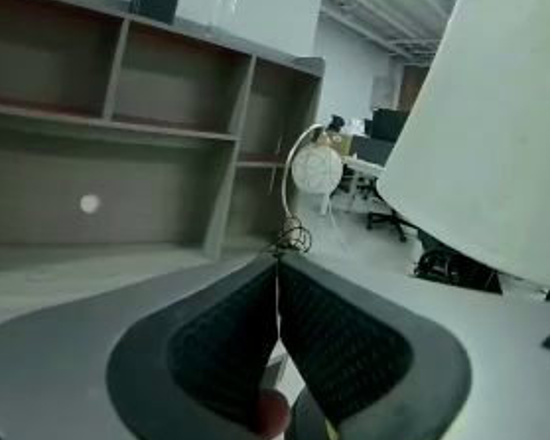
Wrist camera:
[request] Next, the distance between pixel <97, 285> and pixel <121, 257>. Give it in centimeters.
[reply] Estimated: 12 cm.
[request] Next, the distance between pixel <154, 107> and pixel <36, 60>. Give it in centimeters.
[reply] Estimated: 27 cm.
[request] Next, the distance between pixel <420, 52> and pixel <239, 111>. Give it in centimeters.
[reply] Estimated: 505 cm.
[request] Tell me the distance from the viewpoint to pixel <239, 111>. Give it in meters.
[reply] Somewhere near 0.64 m.
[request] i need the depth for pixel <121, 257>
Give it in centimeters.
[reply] Roughly 67 cm.
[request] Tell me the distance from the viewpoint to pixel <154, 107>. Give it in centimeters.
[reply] Roughly 62 cm from the viewpoint.
